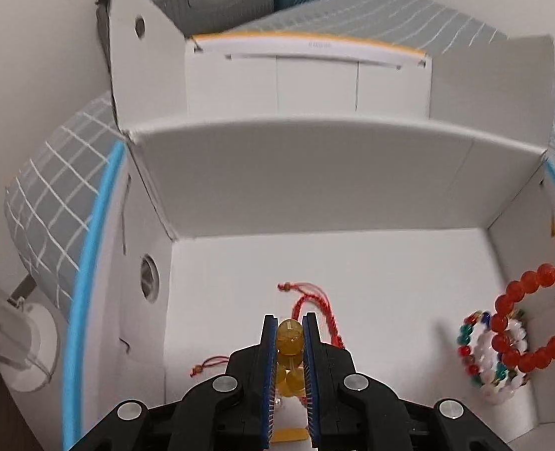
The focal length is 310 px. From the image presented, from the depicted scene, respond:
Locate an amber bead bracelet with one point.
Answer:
[289, 337]

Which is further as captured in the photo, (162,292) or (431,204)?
(431,204)

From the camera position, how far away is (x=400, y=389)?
0.641 ft

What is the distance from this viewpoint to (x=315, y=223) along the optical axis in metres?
0.261

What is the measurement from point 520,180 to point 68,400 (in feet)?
1.153

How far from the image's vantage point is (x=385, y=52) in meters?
0.363

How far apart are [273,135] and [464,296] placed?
217mm

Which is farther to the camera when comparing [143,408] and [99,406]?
[99,406]

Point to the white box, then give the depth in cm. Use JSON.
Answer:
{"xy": [311, 185], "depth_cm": 22.1}

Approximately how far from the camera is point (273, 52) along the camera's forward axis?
13.95 inches

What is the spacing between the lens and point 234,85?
366 mm

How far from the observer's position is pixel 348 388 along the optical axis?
7.1cm

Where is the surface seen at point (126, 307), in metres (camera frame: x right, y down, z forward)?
(-0.088, 0.045, 0.158)

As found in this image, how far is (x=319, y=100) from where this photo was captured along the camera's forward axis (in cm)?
38.2

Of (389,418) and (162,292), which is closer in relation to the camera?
(389,418)

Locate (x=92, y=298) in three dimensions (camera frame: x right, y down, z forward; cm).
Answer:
(-8.3, 3.1, 11.7)

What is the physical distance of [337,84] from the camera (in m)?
0.376

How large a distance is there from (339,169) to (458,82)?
266mm

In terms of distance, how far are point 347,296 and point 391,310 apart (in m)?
0.040
